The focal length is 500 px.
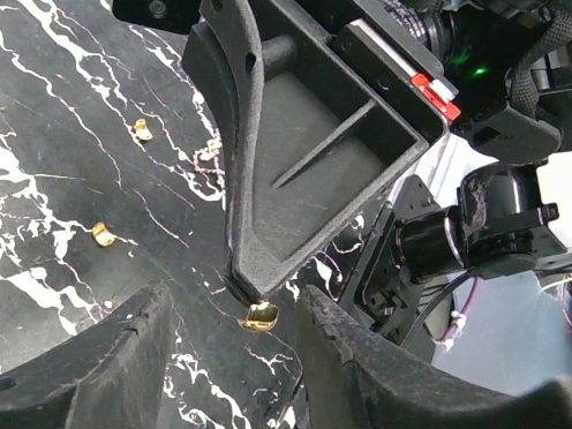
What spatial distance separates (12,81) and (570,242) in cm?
41.2

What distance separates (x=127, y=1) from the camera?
21.9cm

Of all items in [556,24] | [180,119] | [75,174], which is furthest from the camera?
[180,119]

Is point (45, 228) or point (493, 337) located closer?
point (45, 228)

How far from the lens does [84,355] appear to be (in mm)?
85

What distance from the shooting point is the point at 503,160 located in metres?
0.28

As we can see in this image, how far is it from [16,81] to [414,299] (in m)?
0.39

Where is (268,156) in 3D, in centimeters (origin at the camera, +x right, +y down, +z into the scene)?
(-0.6, -1.9, 16.4)

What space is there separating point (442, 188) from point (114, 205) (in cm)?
43.3

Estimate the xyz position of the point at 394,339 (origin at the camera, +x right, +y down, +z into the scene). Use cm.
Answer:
(9.7, 11.3, 45.4)

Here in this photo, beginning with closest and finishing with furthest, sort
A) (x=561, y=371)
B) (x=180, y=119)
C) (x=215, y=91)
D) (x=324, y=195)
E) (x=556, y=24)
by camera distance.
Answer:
(x=324, y=195)
(x=215, y=91)
(x=556, y=24)
(x=180, y=119)
(x=561, y=371)

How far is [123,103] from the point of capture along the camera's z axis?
13.12 inches

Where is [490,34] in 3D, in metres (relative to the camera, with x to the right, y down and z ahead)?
(0.097, -0.086, 0.251)

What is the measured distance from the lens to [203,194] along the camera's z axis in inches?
14.09

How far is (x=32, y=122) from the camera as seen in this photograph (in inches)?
11.14

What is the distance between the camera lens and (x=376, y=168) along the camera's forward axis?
178mm

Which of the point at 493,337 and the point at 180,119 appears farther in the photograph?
the point at 493,337

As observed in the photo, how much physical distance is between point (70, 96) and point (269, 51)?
0.18 metres

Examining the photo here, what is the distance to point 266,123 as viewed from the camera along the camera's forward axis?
0.557ft

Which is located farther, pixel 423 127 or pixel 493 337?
pixel 493 337

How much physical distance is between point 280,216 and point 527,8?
148 mm

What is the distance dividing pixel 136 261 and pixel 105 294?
0.03 metres

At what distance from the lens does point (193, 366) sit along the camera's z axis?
0.31 metres
